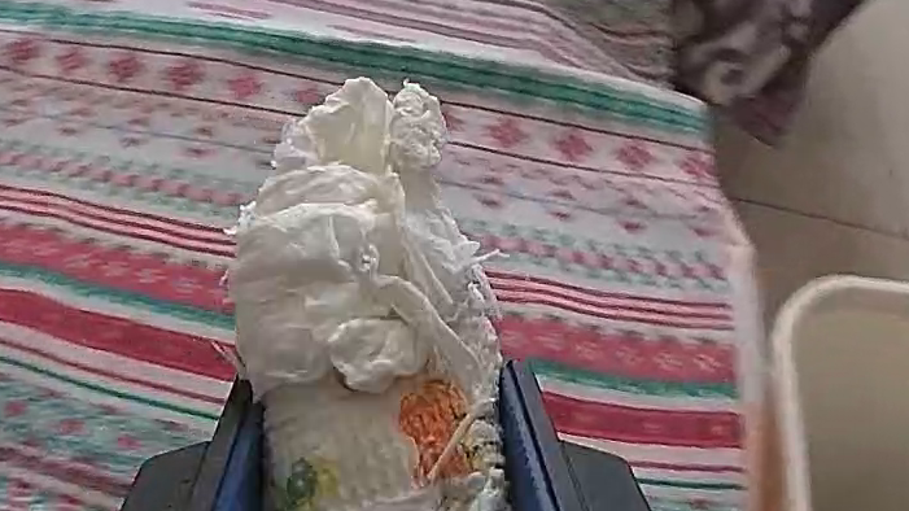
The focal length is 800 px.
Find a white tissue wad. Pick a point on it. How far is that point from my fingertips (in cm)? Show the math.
Where the fingertips would meet: pixel (384, 402), depth ≈ 13.1 cm
White tissue wad: pixel (368, 350), depth ≈ 10.3 cm
Forward = object depth - fingertip depth = 10.3 - 13.1 = -2.8 cm
Right of the fingertips ≈ -0.2 cm
Down from the fingertips ≈ -1.4 cm
Distance = sqrt(forward^2 + right^2 + down^2) = sqrt((-2.8)^2 + (-0.2)^2 + (-1.4)^2) = 3.1 cm
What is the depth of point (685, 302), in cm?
29.0
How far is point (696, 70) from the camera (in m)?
0.465
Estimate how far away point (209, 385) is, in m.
0.260
